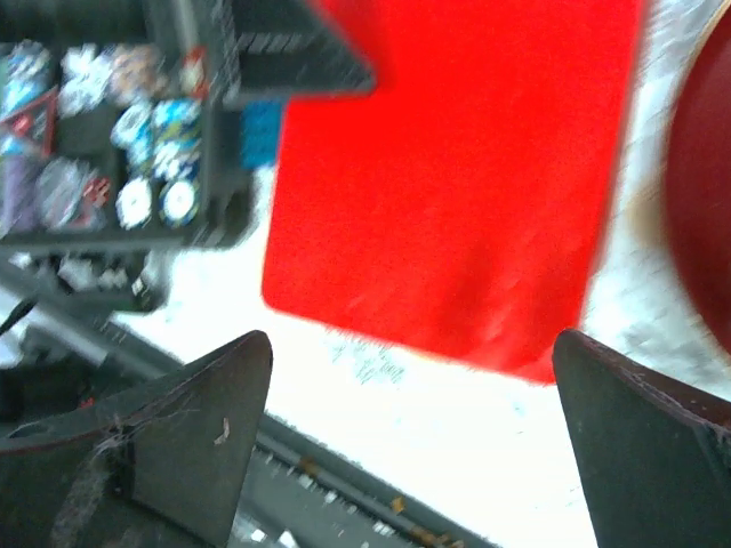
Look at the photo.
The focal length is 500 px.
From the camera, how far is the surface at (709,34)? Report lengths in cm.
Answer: 24.1 cm
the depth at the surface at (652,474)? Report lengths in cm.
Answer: 8.2 cm
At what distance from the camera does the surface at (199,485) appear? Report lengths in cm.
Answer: 10.3 cm
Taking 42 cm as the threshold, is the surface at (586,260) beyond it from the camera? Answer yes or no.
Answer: no
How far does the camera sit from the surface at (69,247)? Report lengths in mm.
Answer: 471 mm
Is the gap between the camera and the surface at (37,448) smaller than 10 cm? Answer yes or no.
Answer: yes
